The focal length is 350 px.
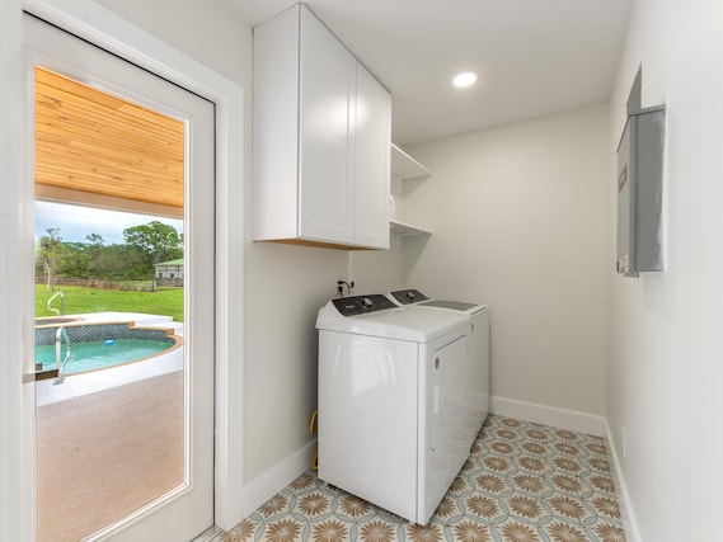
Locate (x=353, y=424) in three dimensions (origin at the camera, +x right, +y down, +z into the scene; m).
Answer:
(-0.04, 0.80, 1.84)

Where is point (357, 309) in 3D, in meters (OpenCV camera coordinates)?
(-0.02, 0.22, 2.07)

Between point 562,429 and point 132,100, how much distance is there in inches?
126

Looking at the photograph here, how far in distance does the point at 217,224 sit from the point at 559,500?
2191mm

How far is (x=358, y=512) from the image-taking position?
1741 mm

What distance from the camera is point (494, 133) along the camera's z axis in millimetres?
2814

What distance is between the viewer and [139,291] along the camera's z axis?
55.4 inches

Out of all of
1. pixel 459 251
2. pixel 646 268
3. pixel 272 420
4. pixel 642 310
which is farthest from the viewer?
pixel 459 251

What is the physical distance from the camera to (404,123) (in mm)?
2812

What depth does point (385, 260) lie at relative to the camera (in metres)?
3.00

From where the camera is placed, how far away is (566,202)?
2561mm

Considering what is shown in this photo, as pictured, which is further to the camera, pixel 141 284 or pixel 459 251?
pixel 459 251

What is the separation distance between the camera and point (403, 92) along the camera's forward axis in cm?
232

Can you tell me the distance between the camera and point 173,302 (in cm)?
150

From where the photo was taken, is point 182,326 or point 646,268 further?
point 182,326

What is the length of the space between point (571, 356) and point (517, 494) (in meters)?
1.15

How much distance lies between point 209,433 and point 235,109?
1.50 m

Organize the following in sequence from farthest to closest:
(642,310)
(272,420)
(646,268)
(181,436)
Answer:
(272,420), (181,436), (642,310), (646,268)

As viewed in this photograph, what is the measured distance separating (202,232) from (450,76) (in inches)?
66.9

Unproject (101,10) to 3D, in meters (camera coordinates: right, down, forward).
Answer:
(-0.85, -0.85, 1.16)

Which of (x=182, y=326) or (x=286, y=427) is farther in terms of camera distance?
(x=286, y=427)

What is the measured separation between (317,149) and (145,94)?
70 cm

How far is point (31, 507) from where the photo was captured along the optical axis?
3.54 feet
